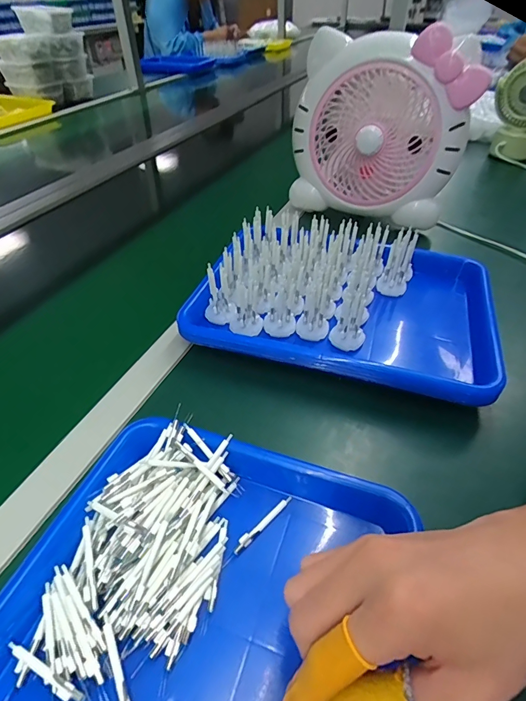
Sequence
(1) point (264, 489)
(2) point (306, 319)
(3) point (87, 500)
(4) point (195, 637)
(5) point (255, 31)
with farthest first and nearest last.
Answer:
(5) point (255, 31) → (2) point (306, 319) → (1) point (264, 489) → (3) point (87, 500) → (4) point (195, 637)

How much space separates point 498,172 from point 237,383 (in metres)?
0.644

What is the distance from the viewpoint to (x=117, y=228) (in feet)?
5.988

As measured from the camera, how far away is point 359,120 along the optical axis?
22.61 inches

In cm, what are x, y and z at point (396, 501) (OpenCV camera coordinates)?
(9.9, 11.3, 30.1)

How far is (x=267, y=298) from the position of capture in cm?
47.0

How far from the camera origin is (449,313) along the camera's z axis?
51.1 centimetres

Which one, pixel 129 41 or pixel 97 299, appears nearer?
pixel 97 299

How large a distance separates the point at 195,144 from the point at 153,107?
22.8 cm

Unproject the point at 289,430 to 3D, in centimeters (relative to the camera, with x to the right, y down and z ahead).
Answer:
(2.5, 7.7, 38.5)

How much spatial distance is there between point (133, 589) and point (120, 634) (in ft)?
0.080

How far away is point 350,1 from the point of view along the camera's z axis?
1593mm

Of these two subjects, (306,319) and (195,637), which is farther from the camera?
(306,319)

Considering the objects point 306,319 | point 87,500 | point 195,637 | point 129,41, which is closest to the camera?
point 195,637

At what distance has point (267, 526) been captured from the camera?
30.5 cm

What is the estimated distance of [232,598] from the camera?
10.65 inches

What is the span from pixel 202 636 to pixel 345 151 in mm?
587

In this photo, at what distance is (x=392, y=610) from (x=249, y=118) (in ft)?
6.013

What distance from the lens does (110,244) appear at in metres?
1.876

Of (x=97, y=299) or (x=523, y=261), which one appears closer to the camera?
(x=523, y=261)

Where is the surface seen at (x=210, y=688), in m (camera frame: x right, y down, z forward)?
(-0.031, 0.200, 0.238)

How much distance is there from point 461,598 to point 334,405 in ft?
0.785

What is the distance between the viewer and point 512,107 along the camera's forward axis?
0.662 metres
